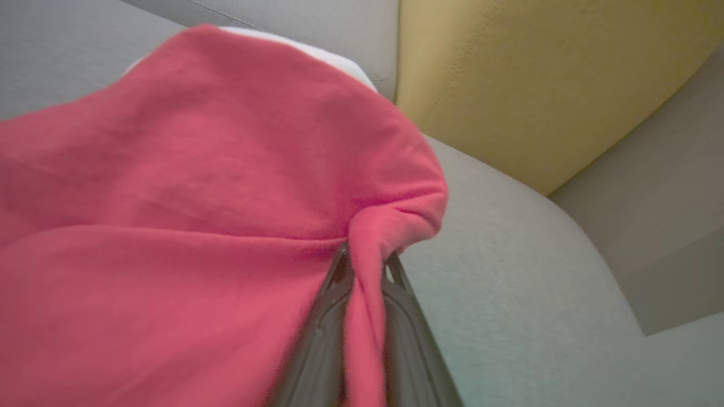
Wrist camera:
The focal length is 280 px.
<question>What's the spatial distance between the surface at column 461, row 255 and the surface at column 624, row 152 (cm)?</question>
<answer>roughly 40.8 centimeters</answer>
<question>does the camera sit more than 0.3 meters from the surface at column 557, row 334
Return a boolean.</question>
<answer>false</answer>
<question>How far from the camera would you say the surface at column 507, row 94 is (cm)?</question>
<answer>It's roughly 36.6 centimeters from the lens.</answer>
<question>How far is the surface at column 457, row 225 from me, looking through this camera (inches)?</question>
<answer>Somewhere near 8.9 inches.</answer>
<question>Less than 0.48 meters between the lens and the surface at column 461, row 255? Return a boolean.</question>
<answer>true</answer>
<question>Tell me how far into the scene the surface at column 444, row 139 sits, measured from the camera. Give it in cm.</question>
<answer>42.9 centimeters, roughly.</answer>
